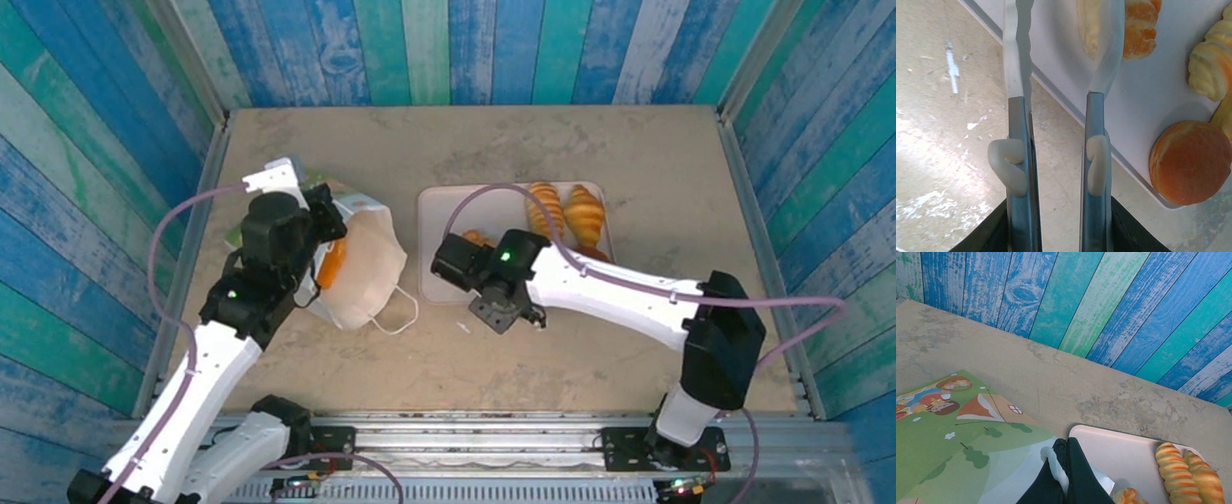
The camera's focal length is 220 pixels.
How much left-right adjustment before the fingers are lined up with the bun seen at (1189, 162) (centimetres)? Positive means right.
+12.9

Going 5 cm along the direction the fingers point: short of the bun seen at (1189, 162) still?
Yep.

